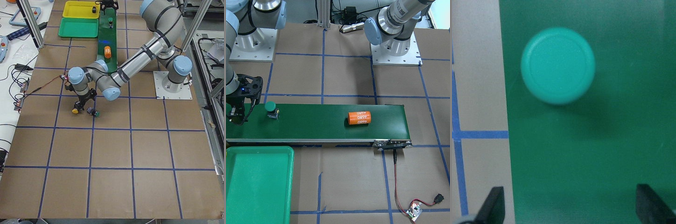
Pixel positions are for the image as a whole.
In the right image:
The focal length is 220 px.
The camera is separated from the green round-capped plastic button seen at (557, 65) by 14.7cm.
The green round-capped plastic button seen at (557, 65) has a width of 5.2cm.
